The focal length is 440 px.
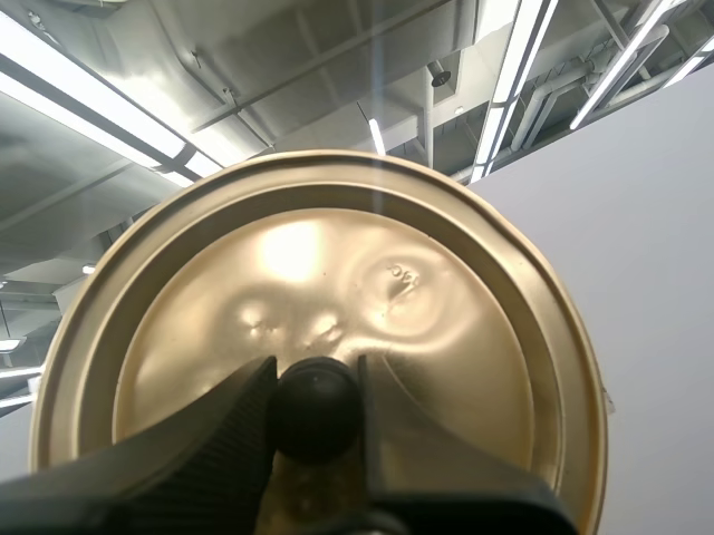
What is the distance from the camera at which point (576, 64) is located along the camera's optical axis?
9.372ft

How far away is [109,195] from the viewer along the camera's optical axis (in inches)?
90.15

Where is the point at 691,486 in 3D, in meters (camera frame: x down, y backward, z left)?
(0.192, -0.375, -0.284)

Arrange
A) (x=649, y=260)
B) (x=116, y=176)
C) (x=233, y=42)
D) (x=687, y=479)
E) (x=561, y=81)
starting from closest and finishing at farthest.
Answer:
(x=687, y=479), (x=649, y=260), (x=233, y=42), (x=116, y=176), (x=561, y=81)

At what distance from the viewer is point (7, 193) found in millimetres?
2017

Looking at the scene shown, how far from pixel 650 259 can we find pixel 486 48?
7.978ft

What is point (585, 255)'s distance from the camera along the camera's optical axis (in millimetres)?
489

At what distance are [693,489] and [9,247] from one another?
9.997ft

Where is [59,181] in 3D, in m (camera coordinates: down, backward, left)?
(-0.411, -2.063, 1.467)

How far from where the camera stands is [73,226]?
241.5 centimetres

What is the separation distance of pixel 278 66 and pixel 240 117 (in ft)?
1.111

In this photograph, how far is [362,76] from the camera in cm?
213.8

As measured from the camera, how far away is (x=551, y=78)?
2.920 metres

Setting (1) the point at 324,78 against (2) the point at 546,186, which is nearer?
(2) the point at 546,186

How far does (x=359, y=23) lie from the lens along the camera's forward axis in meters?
1.845

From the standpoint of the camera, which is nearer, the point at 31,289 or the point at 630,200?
the point at 630,200

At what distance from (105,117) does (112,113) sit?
0.019 metres

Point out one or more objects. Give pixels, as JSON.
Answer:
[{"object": "golden lid", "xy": [325, 313]}]
